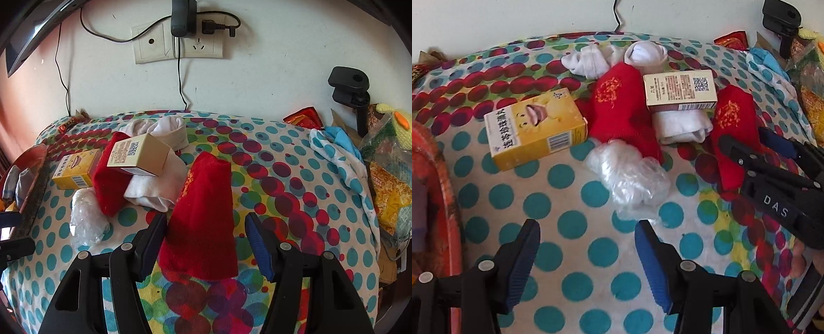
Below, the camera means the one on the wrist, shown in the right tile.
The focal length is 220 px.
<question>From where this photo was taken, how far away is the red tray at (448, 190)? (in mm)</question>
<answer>124mm, roughly.</answer>
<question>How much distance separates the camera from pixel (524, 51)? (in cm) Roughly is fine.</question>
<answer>Pixel (524, 51) sits about 26cm away.</answer>
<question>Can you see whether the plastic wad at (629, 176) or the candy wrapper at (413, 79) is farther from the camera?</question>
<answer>the candy wrapper</answer>
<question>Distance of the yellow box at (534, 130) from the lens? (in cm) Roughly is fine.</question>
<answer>Maybe 17cm.</answer>
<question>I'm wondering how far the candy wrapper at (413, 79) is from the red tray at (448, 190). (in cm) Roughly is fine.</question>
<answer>Approximately 25cm.</answer>
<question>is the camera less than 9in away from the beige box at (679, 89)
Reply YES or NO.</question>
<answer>YES</answer>
